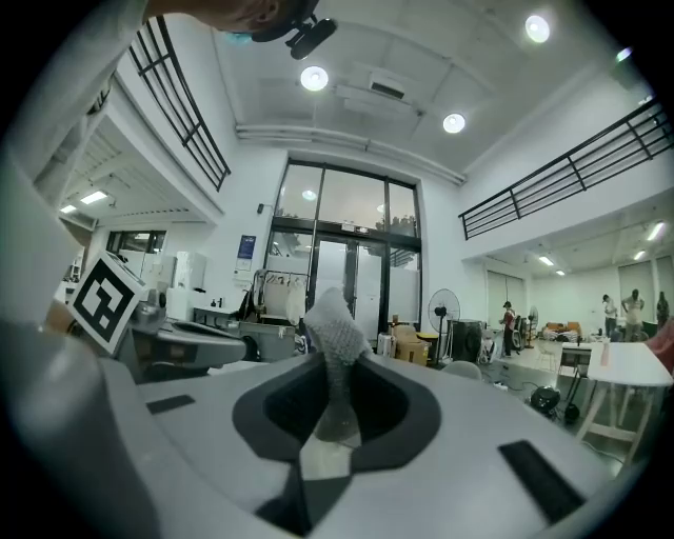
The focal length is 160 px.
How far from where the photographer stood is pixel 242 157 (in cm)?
290.6

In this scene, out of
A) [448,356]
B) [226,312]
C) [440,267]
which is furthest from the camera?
[440,267]

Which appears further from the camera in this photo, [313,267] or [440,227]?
[440,227]

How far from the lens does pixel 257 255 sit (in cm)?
268.0

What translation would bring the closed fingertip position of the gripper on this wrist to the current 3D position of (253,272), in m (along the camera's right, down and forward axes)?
(-1.544, -0.093, 2.511)

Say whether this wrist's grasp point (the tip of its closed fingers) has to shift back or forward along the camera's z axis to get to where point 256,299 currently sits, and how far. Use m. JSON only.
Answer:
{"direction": "forward", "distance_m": 2.471}

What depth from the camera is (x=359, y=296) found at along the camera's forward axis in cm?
322.3

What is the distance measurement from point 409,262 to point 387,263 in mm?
614

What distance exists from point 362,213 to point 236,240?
2720mm

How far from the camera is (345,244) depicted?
3.337 metres

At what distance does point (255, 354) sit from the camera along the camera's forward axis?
6.323ft

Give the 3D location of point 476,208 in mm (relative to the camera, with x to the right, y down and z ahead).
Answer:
(3403, -1643, 3106)

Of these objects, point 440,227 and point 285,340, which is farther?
point 440,227

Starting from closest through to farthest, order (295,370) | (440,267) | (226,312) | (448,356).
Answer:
(295,370) < (226,312) < (448,356) < (440,267)

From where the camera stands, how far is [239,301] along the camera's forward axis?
248.7 centimetres

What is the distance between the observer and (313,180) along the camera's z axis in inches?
134.29

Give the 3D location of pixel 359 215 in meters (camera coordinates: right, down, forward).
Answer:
(0.431, -1.343, 3.472)

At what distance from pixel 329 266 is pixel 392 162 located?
10.482 ft

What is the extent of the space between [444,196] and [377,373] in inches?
201.13

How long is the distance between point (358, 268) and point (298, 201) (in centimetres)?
198.3

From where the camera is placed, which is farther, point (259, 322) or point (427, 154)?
point (427, 154)

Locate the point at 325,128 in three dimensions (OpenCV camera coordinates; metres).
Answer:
(-0.352, -3.483, 3.016)

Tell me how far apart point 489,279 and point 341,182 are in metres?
4.748

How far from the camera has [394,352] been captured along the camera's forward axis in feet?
8.262

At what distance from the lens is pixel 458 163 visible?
3325mm

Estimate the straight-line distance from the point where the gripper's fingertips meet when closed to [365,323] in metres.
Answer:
3.243

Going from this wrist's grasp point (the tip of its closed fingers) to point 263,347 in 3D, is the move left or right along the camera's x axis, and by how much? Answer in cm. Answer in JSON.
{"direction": "left", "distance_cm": 113.4}
